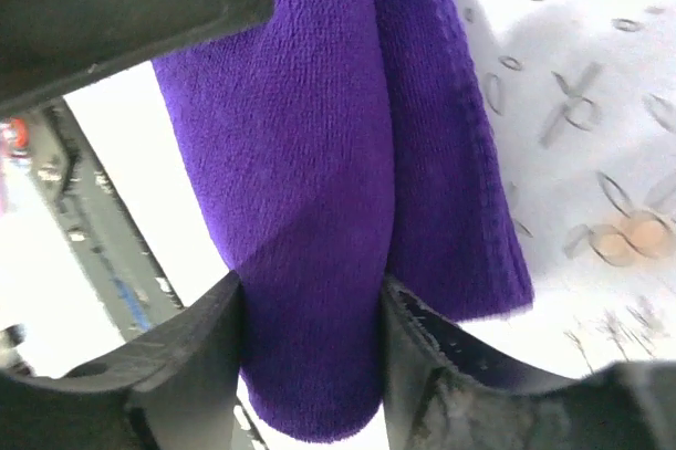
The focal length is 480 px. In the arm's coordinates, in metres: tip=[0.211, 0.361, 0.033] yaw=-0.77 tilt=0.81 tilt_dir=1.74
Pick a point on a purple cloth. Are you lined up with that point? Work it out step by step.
Purple cloth: pixel (279, 92)
Where the gripper would land if it went straight down: (309, 278)
Offset right in the image ≈ 0.002 m
Offset up in the image ≈ 0.058 m
Image right, in the arm's axes = (cos(yaw), sin(yaw)) = (cos(-0.77), sin(-0.77)) = (0.718, -0.696)
Image up, in the arm's axes = (-sin(yaw), cos(yaw)) = (0.696, 0.718)
Move = offset right × image right + offset up × image up = 0.002 × (0.718, -0.696) + 0.058 × (0.696, 0.718) = (0.042, 0.040) m
Target = tip + move = (0.211, 0.361) + (0.042, 0.040) = (0.253, 0.401) m
Distance to move = √(0.042² + 0.040²) = 0.058 m
Lined up (within 0.02 m)? 0.058 ≥ 0.02, so no
